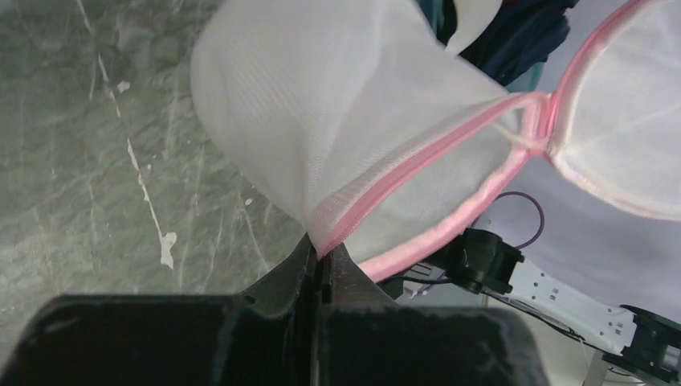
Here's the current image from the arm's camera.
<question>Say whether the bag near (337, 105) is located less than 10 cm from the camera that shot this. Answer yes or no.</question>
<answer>No.</answer>
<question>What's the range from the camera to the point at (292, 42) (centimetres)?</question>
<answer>15.5 cm.</answer>
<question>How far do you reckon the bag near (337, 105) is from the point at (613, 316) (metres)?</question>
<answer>0.541 m.</answer>
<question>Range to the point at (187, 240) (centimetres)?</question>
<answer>30.4 cm.</answer>
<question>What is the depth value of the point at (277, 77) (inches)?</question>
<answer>6.0 in.</answer>
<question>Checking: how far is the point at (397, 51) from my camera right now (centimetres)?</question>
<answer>18.3 cm.</answer>
